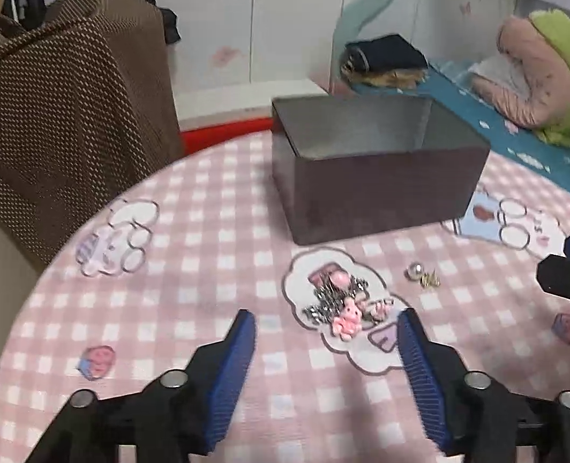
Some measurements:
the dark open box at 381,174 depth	19.4 cm
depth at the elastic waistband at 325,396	not in frame
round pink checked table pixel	219,293
